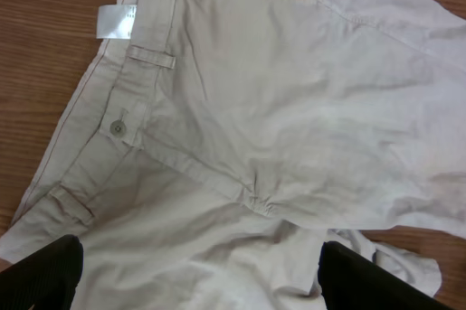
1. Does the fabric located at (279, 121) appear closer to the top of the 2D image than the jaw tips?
yes
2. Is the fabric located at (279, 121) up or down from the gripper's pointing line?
down
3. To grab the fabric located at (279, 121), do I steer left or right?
right
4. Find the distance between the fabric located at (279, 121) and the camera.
35.6 centimetres
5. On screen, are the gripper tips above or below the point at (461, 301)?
above
